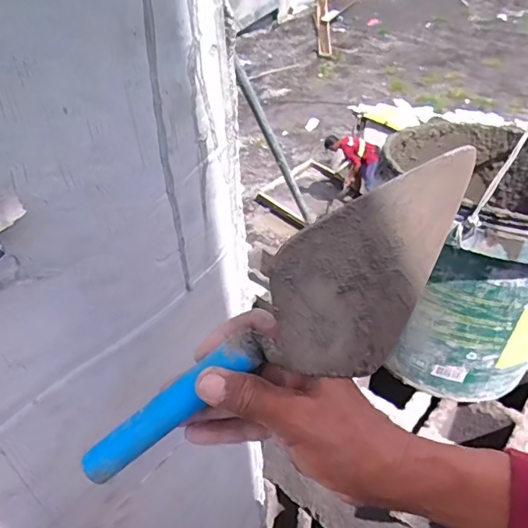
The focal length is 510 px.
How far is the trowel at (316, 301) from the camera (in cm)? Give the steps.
Edge pixels: (87, 477), (474, 149)
Actual size ≈ 31.7 cm
Size in the image = sqrt((474 - 87)^2 + (477 - 149)^2) = 507 px
Depth = focal length * actual size / size in the image = 510 * 31.7 / 507 = 31.9 cm
